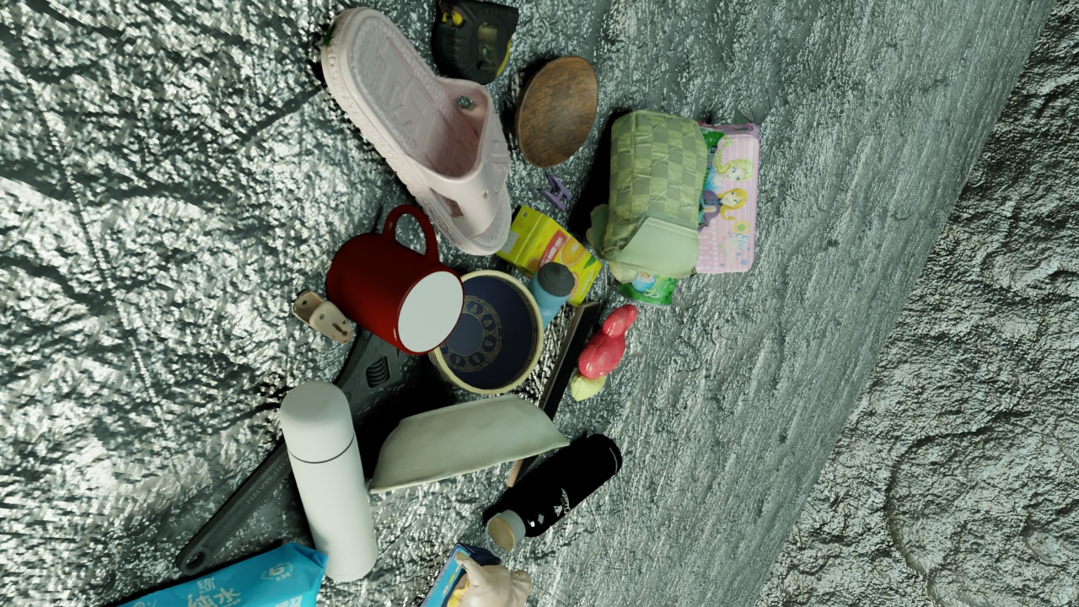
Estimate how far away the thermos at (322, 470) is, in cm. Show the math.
Opposite edges: (305, 382), (357, 578)
True size parallel to the image plane: about 16.8 cm
Size in pixels = sqrt((357 - 305)^2 + (578 - 382)^2) = 203 px
Focal length: about 770 px
Depth = focal length * true size / size in pixels = 770 * 16.8 / 203 = 63.7 cm
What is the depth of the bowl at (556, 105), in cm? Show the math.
Opposite edges: (572, 56), (540, 167)
True size parallel to the image plane: about 10.8 cm
Size in pixels = sqrt((572 - 540)^2 + (167 - 56)^2) = 116 px
Depth = focal length * true size / size in pixels = 770 * 10.8 / 116 = 71.7 cm
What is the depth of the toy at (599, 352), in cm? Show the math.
Opposite edges: (634, 305), (573, 398)
True size parallel to the image plane: about 13.6 cm
Size in pixels = sqrt((634 - 573)^2 + (398 - 305)^2) = 111 px
Depth = focal length * true size / size in pixels = 770 * 13.6 / 111 = 94.3 cm
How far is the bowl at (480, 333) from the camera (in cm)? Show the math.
Opposite edges: (512, 276), (465, 390)
True size parallel to the image plane: about 11.5 cm
Size in pixels = sqrt((512 - 465)^2 + (390 - 276)^2) = 123 px
Depth = focal length * true size / size in pixels = 770 * 11.5 / 123 = 72.0 cm
